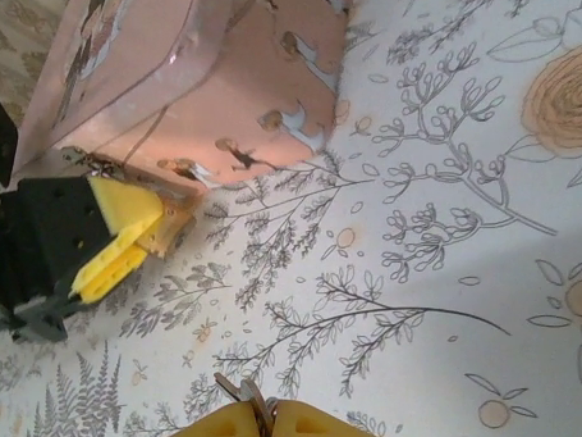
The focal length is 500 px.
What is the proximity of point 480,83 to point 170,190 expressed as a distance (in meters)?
0.181

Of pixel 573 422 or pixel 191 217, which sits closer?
pixel 573 422

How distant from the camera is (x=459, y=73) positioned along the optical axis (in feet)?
0.667

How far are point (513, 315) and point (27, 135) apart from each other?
308 millimetres

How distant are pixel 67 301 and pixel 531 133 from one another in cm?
21.6

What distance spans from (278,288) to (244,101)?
84 millimetres

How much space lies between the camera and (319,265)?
0.711 ft

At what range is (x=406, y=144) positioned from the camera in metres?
0.208

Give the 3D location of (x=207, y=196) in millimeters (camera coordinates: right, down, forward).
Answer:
(-51, -13, 304)

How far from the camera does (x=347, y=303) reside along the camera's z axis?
0.199 m

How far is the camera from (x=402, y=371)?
0.171m

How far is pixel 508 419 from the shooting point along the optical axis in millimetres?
142

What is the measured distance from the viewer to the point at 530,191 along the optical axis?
6.47 inches

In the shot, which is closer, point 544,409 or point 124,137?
point 544,409

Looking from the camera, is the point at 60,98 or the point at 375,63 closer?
the point at 375,63

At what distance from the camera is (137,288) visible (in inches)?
12.74

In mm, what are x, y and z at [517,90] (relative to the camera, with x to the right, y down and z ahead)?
(79, -45, 182)

